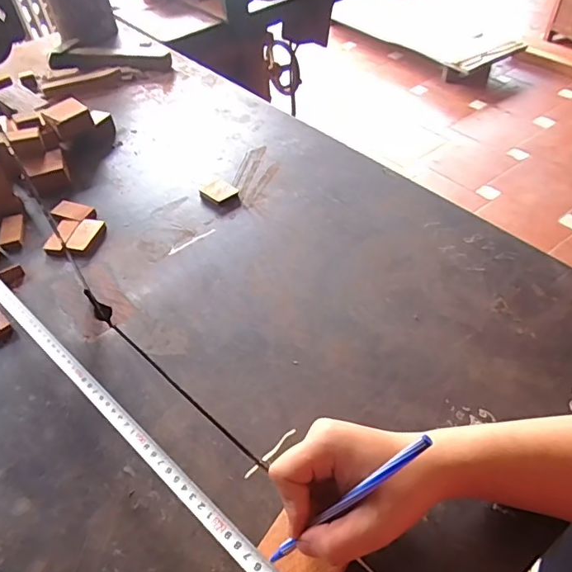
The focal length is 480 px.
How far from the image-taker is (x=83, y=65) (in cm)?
95.2

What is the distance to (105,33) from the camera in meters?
1.074

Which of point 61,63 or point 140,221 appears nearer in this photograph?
point 140,221

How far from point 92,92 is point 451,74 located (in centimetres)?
214.5

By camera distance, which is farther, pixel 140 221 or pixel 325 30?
pixel 325 30

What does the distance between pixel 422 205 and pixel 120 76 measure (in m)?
0.664

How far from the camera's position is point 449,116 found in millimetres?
2572

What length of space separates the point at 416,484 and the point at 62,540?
27.5 centimetres

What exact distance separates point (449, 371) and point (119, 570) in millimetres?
320

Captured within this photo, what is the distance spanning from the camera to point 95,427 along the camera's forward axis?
1.386ft

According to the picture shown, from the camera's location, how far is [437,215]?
23.26 inches

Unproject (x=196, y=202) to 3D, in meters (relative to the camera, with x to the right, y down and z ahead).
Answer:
(-0.122, -0.111, 0.647)

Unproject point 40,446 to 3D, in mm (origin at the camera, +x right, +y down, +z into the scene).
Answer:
(-221, 144, 416)

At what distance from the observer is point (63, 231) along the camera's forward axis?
1.991ft

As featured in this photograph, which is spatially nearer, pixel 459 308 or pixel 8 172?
pixel 459 308

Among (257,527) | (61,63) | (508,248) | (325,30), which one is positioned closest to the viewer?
(257,527)

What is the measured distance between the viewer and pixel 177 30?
1430mm

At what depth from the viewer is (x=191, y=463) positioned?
0.404 m

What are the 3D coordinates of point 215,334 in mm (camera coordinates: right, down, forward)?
(-74, 51, 491)

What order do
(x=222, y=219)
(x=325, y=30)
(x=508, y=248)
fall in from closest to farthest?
(x=508, y=248), (x=222, y=219), (x=325, y=30)

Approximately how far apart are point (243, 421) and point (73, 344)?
20.5cm

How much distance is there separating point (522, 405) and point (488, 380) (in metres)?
0.034

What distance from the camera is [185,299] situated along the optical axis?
52.5 centimetres
